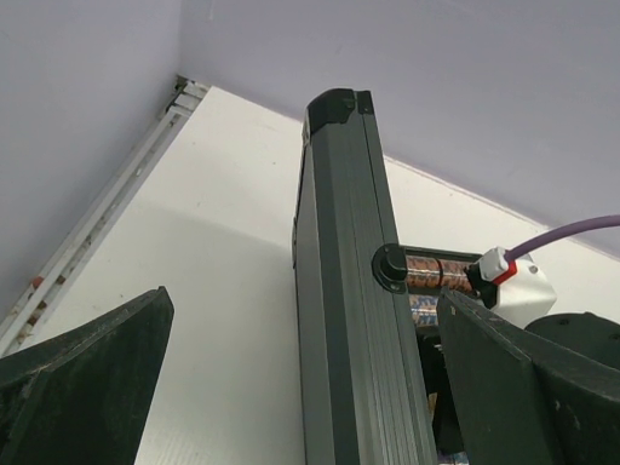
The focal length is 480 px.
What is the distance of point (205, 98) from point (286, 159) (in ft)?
0.494

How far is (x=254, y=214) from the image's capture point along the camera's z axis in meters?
0.591

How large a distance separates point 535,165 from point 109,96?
0.565 meters

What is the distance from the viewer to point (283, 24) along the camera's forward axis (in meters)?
0.621

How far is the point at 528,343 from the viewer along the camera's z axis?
0.097m

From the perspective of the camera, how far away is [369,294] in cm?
26.3

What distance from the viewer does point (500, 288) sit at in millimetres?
315

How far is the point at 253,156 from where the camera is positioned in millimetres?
650

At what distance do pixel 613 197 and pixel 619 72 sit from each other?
0.656 feet

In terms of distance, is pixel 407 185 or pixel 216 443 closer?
pixel 216 443

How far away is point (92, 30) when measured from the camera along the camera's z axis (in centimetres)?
45.1

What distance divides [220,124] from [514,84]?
39.2 centimetres

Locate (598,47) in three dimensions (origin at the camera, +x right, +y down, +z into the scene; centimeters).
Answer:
(33.4, -21.4, 53.8)

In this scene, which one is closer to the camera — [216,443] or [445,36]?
[216,443]

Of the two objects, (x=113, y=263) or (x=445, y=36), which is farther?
(x=445, y=36)

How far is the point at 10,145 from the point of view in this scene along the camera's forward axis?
39.5 centimetres

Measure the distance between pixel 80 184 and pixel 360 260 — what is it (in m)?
0.390

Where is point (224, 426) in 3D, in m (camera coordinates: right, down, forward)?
(-0.079, 0.181, 0.437)

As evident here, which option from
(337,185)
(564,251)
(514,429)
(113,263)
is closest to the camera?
(514,429)

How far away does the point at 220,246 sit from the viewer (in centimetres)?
55.1

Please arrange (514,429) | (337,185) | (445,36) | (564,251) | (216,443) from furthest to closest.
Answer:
1. (564,251)
2. (445,36)
3. (216,443)
4. (337,185)
5. (514,429)

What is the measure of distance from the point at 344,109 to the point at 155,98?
403mm

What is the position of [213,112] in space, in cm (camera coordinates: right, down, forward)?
(-13.6, -17.0, 67.9)
